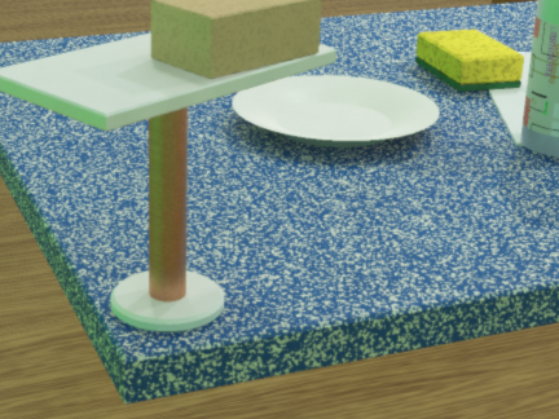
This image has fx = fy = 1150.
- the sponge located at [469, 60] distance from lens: 961 mm.
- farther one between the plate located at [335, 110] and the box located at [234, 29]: The plate.
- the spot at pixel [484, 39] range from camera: 1019 mm.
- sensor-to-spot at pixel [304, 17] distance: 558 mm.
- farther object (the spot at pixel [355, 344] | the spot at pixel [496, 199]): The spot at pixel [496, 199].
